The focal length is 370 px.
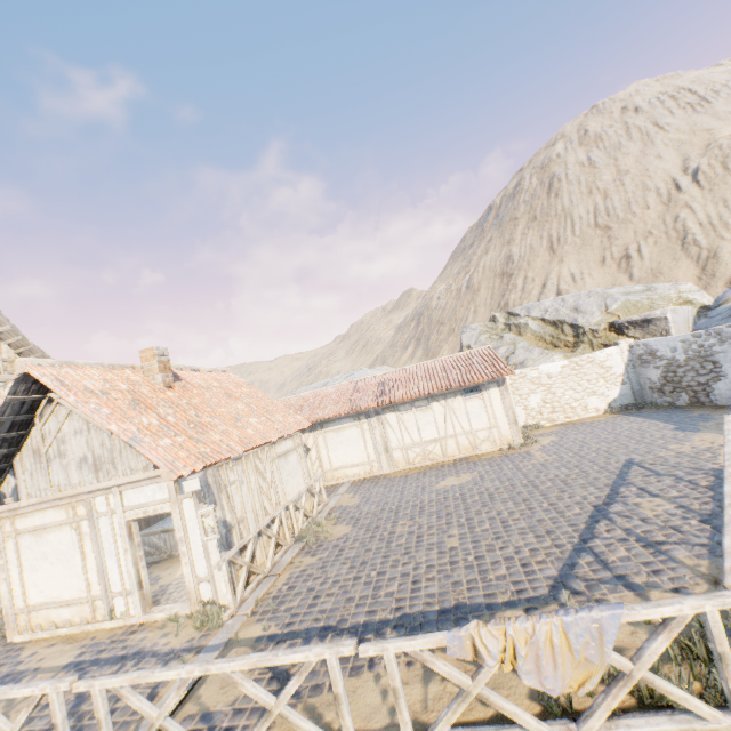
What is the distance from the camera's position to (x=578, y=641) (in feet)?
10.8

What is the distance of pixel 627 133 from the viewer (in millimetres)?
58375

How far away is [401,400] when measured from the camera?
50.4 ft

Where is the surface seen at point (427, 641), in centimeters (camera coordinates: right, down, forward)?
(61, 269, 357)

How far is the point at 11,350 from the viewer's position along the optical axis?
12.7 metres

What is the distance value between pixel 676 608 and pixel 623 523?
465cm

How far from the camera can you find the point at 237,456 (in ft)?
29.8

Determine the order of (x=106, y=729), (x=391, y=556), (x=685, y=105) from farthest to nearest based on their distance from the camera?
1. (x=685, y=105)
2. (x=391, y=556)
3. (x=106, y=729)

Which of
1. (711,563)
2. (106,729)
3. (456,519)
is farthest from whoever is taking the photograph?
(456,519)

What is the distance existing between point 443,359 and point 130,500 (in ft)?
47.7

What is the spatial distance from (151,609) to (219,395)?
5.84 meters

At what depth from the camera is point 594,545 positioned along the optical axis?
6613 mm

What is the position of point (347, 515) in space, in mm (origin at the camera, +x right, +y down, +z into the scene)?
(-569, 4825, 11742)

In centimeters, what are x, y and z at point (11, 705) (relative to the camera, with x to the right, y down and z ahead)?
(-593, 570, 613)

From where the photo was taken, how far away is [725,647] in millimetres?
3123

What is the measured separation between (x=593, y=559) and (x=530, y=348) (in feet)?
55.9

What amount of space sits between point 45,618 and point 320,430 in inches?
409

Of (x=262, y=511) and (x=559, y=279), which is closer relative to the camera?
(x=262, y=511)

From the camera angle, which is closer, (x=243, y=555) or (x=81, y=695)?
(x=81, y=695)

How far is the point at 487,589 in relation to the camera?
6082 mm

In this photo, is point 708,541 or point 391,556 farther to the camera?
point 391,556

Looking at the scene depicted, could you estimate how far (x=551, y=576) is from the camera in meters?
6.03

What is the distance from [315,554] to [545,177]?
7591cm
